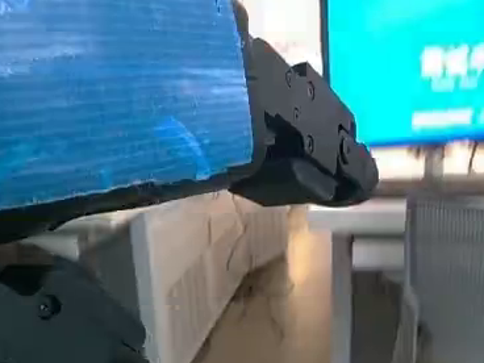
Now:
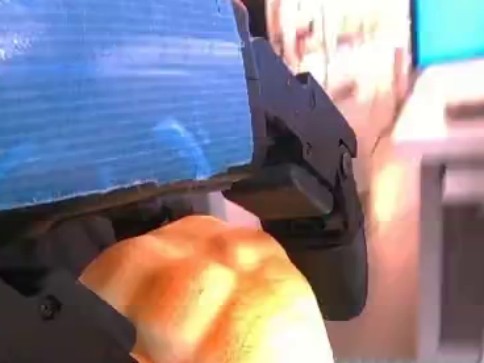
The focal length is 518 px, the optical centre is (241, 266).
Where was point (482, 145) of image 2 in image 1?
[384, 218]
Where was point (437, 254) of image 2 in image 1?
[347, 315]
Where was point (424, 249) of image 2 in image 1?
[335, 309]
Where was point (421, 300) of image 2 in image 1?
[333, 357]
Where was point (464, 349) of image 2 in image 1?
out of view
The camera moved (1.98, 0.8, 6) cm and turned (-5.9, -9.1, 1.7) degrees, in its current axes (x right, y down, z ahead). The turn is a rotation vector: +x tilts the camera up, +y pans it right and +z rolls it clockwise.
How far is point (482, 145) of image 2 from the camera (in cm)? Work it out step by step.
Same point in image 1: (384, 218)
Lens distortion: small
With the camera's turn undone = (384, 218) rotated by (5.9, 9.1, -1.7) degrees = (478, 153)
Shift in y = 153 − 145 = 8 px, too small to triangulate
Depth ≈ 96.8 cm
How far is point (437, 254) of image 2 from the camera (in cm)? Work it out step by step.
Same point in image 1: (347, 315)
Lens distortion: small
With the camera's turn undone = (347, 315) rotated by (5.9, 9.1, -1.7) degrees = (436, 258)
Shift in y = 258 − 254 = 4 px, too small to triangulate
Depth ≈ 136.6 cm
